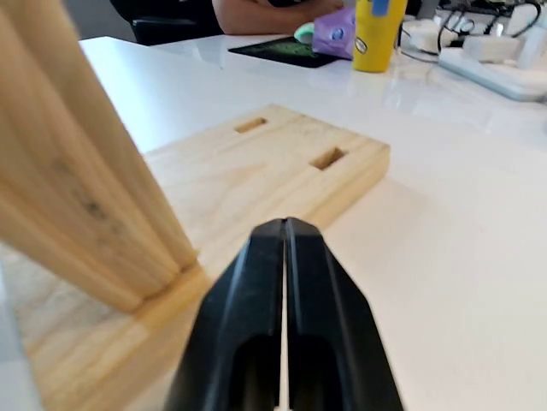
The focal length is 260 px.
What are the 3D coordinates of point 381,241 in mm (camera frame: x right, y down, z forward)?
(68, 16, 168)

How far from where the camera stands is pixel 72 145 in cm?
6.7

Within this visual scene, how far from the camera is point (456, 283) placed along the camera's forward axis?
0.14 metres

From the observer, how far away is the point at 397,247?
0.17 metres

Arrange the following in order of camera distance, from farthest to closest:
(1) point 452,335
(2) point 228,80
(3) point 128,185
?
(2) point 228,80 → (1) point 452,335 → (3) point 128,185

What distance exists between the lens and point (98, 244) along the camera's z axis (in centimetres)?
8.7

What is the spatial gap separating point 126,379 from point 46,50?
0.358ft

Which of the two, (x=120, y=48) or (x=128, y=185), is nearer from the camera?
(x=128, y=185)

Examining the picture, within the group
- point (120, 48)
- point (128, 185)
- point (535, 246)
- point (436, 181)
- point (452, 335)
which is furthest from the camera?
point (120, 48)

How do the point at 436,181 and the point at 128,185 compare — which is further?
the point at 436,181

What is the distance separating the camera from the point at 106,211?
0.08 m

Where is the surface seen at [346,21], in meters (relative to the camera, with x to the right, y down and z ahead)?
(0.139, -0.396, 0.525)

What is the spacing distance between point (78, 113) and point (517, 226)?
0.25 metres

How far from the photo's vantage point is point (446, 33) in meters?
0.60

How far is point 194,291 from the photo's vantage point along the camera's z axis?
0.389 feet

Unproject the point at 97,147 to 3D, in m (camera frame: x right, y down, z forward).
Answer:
(-0.050, -0.020, 0.073)

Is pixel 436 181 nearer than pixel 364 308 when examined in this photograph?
No

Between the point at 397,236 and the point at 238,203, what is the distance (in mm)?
107

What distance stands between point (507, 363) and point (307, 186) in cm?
13.1

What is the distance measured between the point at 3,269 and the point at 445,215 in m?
0.27

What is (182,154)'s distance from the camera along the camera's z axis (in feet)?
0.67

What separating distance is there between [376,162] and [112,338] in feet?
0.64

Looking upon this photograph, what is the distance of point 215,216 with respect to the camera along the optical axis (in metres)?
0.15
